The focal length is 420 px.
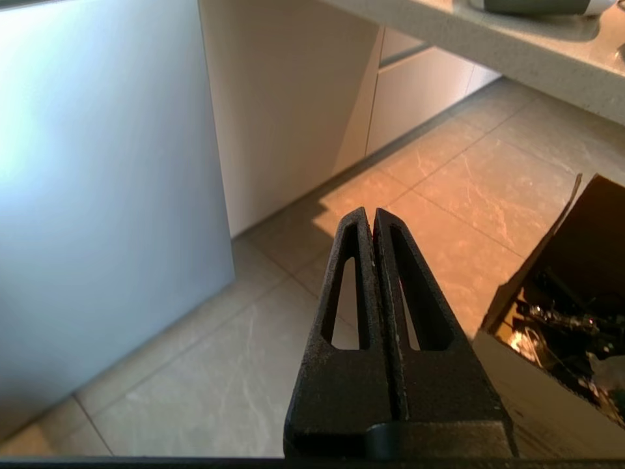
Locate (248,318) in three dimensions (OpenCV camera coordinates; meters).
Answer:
(-0.168, 0.220, 1.107)

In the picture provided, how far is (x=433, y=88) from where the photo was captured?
1.529 meters

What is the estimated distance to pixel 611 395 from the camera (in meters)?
0.728

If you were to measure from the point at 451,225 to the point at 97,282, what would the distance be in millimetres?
1031

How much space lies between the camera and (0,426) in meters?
0.863

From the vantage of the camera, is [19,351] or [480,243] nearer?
[19,351]

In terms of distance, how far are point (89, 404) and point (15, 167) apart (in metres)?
0.589

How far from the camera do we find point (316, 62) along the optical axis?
1.018 meters

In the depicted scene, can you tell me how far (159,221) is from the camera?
2.806 ft

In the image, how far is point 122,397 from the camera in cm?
96.4

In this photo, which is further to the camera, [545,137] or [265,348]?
[545,137]

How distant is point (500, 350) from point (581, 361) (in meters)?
0.445

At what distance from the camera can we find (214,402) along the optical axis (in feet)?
3.153

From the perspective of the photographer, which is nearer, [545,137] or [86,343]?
[86,343]

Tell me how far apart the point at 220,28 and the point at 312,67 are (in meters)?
0.298

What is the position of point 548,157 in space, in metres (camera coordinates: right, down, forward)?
(0.956, -0.311, 1.634)

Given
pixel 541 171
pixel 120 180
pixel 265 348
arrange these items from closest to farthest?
pixel 120 180
pixel 265 348
pixel 541 171

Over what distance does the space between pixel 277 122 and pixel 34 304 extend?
63.3 centimetres

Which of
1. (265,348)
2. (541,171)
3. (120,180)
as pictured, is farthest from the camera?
(541,171)

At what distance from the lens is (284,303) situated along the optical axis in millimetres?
1143

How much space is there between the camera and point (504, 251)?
50.57 inches

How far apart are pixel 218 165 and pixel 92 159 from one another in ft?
0.841

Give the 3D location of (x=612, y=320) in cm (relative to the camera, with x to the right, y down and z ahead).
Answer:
(74.0, 21.2, 98.2)
